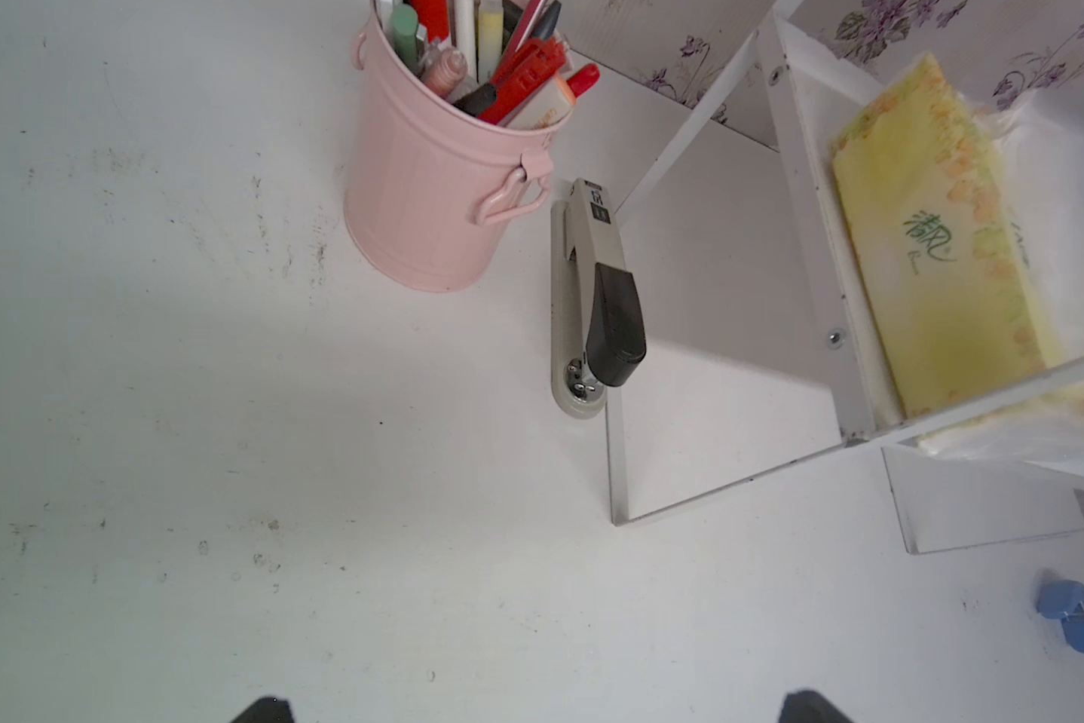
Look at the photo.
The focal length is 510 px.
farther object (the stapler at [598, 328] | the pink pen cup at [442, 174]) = stapler
